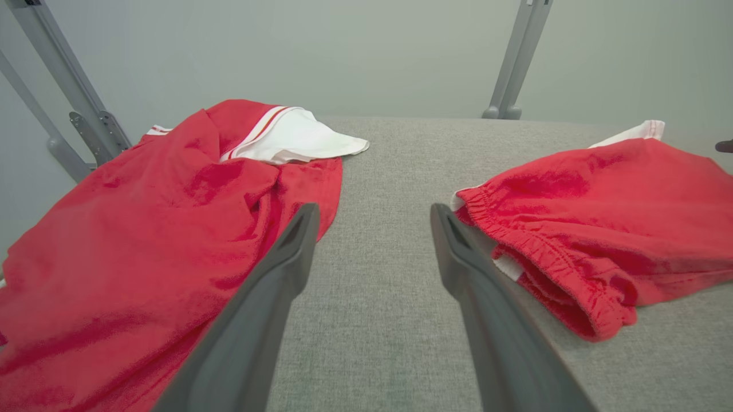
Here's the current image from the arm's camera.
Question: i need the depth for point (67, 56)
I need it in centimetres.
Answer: 57.5 cm

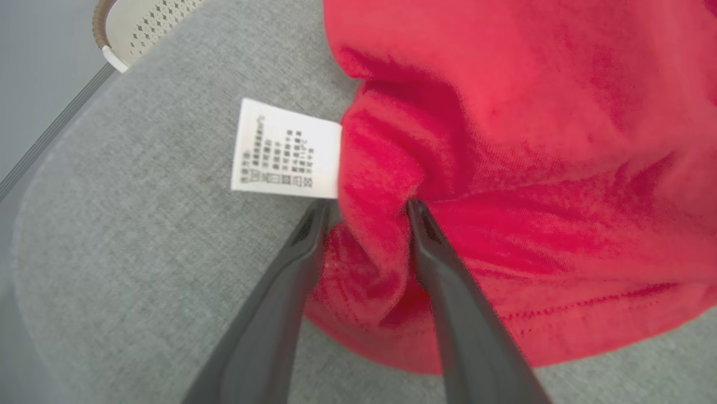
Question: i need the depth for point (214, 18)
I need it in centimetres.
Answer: 10.1 cm

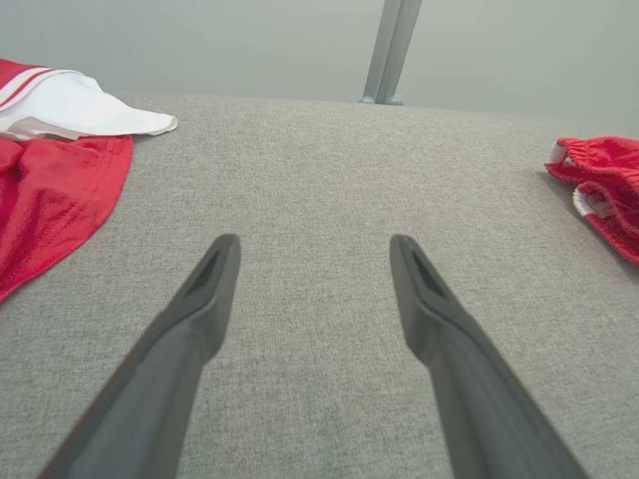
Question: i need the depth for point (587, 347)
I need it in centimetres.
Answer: 19.7 cm

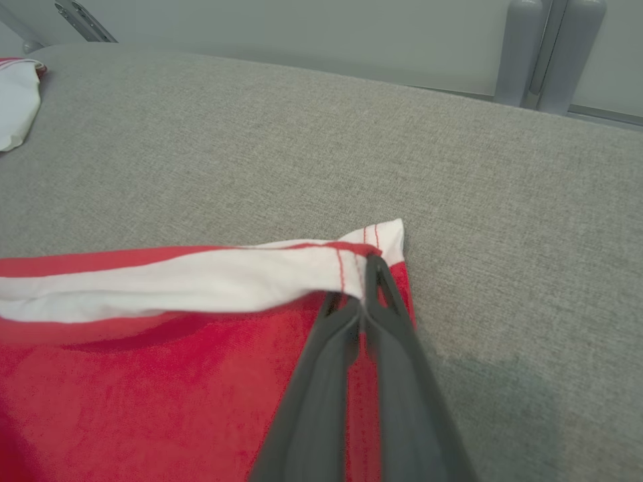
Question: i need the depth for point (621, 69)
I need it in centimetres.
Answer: 36.9 cm

